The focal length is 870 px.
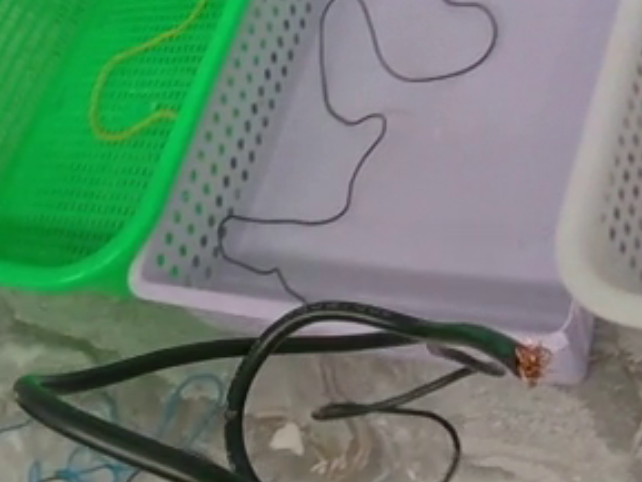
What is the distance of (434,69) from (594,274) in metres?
0.259

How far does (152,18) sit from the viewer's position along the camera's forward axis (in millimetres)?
733

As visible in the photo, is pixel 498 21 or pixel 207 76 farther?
pixel 498 21

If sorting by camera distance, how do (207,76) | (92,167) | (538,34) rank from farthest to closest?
(92,167), (538,34), (207,76)

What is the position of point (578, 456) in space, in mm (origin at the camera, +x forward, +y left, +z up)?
(437, -128, -107)

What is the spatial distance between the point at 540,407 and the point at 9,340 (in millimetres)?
378

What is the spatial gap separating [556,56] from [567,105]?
4.1 cm

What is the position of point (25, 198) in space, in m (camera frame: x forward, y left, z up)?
(0.683, 0.234, 0.034)

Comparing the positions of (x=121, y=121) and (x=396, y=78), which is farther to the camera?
(x=121, y=121)

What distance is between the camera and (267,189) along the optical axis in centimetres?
59.5

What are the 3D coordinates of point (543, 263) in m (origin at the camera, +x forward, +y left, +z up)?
(0.492, -0.125, -0.012)

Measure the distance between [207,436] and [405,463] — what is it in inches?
4.92

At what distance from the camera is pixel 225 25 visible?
55.0 cm

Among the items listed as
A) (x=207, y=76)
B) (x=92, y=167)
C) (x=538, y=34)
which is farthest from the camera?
(x=92, y=167)

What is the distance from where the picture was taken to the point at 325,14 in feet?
2.046

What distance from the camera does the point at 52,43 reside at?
73.0 cm

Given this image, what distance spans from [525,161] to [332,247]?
0.428 ft

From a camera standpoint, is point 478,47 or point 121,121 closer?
point 478,47

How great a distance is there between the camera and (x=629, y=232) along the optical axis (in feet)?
1.372

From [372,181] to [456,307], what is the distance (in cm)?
11.1

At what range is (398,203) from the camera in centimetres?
55.0

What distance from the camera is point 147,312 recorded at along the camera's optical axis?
0.587 m

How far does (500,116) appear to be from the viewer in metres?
0.550
